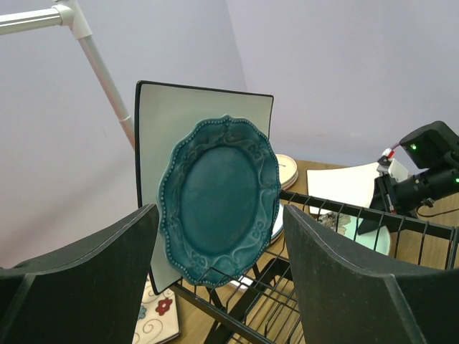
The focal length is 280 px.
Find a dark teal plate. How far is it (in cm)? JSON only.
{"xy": [219, 191], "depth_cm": 33.7}
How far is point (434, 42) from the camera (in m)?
0.64
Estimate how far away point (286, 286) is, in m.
0.55
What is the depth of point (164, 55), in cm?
73.6
